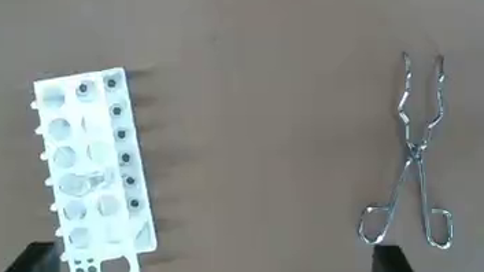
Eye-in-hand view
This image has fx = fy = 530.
Q: 80 centimetres forward along the gripper axis — would that still leave it short of the white test tube rack at x=91, y=162? Write 1 for yes and 0 for no.
A: 0
Q: Lateral offset, tool tip to the white test tube rack at x=91, y=162?
A: Should be 15.6 centimetres left.
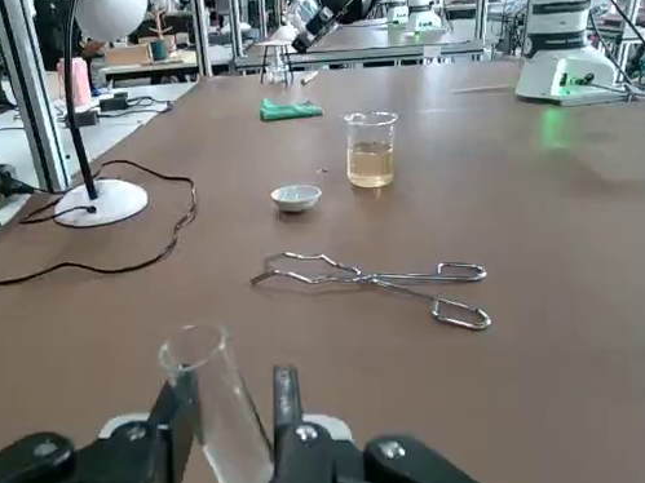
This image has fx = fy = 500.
Q: Lateral offset, tool tip to the test tube at x=215, y=410?
A: Should be 0.4 centimetres left.
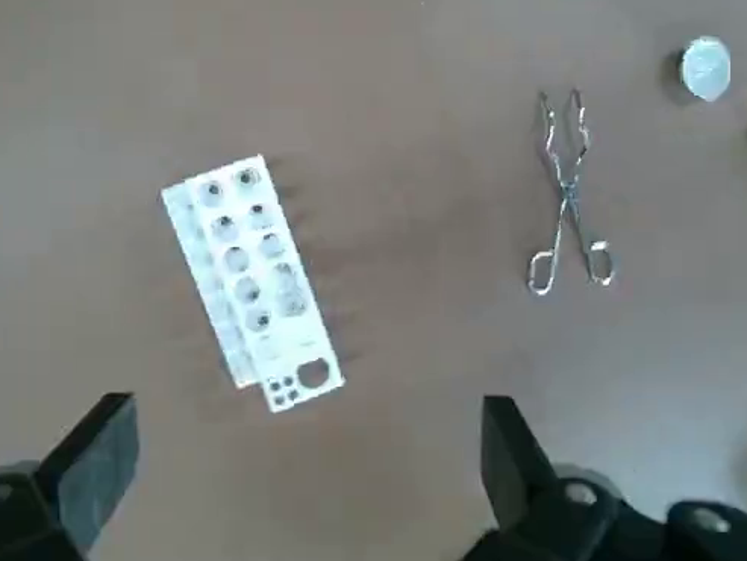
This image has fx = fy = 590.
Q: Lateral offset, tool tip to the white test-tube rack at x=252, y=293?
A: Should be 7.9 centimetres left.
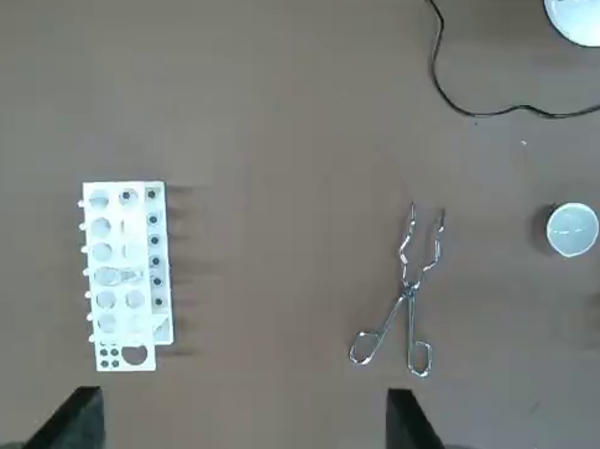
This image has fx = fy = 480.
Q: Lateral offset, tool tip to the white test tube rack at x=125, y=276?
A: Should be 17.1 centimetres left.
